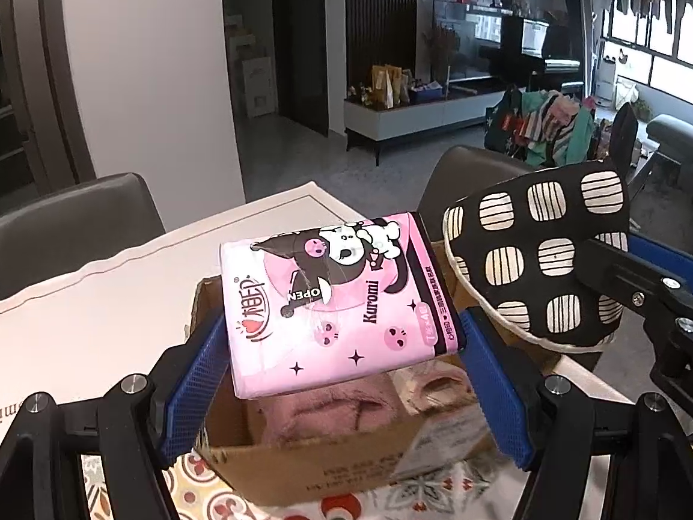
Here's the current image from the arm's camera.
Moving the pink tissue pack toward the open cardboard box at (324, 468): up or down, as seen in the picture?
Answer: Down.
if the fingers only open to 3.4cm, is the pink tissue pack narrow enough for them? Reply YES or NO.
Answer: NO.
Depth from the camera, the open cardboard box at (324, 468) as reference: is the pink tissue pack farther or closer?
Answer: Closer.
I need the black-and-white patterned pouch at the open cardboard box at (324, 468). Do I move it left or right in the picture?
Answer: Left.
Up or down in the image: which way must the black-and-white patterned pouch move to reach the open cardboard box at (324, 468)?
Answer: Down.
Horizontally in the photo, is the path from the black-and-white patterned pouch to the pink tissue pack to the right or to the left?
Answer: Left.
